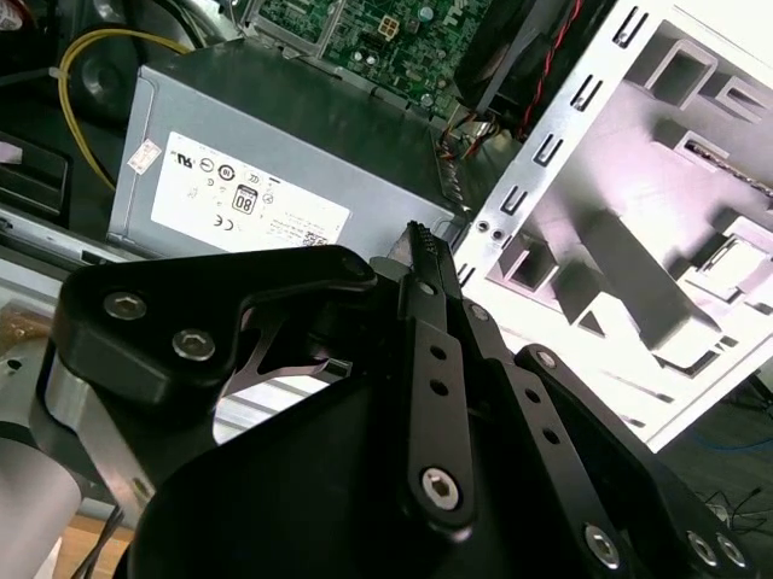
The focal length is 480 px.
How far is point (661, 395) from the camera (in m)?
0.466
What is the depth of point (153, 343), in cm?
7.3
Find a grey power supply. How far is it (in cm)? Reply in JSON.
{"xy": [254, 151], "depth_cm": 19.1}
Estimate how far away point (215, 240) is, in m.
0.212
